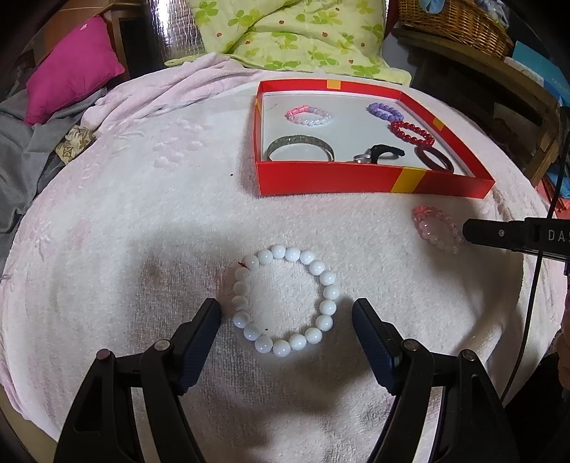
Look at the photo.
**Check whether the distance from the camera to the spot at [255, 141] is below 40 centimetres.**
Yes

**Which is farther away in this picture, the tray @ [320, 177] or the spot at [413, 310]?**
The tray @ [320, 177]

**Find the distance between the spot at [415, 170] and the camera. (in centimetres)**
15 centimetres

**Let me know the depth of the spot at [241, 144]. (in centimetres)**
22 centimetres

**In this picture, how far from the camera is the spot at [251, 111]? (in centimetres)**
27 centimetres

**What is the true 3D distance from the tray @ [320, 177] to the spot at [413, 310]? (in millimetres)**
114 millimetres

